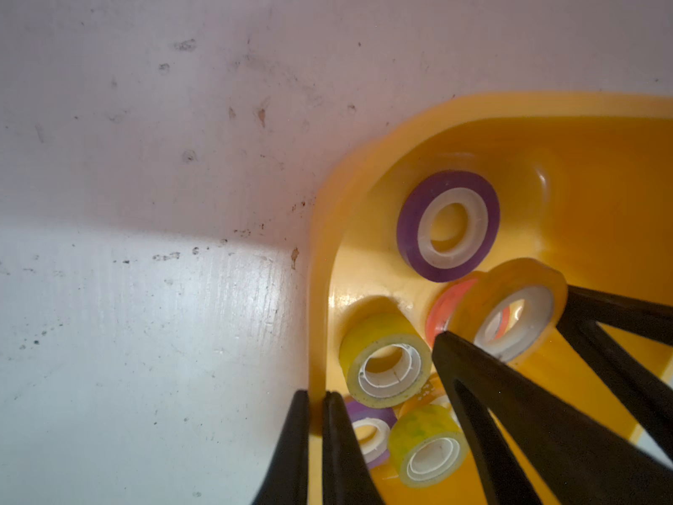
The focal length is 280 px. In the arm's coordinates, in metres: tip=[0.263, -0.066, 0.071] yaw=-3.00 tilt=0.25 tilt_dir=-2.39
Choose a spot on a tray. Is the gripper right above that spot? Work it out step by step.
Tray: at (317, 306)
Where the gripper would land: (290, 309)
Error right in the picture ≈ 0.003 m
Error up in the picture ≈ 0.033 m
Picture right, in the arm's axes = (cos(yaw), sin(yaw)) = (cos(-3.00), sin(-3.00)) = (-0.990, -0.141)
Picture up, in the arm's axes = (-sin(yaw), cos(yaw)) = (0.141, -0.990)
Move = error right × picture right + error up × picture up = 0.003 × (-0.990, -0.141) + 0.033 × (0.141, -0.990) = (0.002, -0.033) m
New position = tip + move = (0.263, -0.066) + (0.002, -0.033) = (0.265, -0.099) m
Distance to move = √(0.002² + (-0.033)²) = 0.033 m
Lined up (within 0.02 m)? 0.033 ≥ 0.02, so no
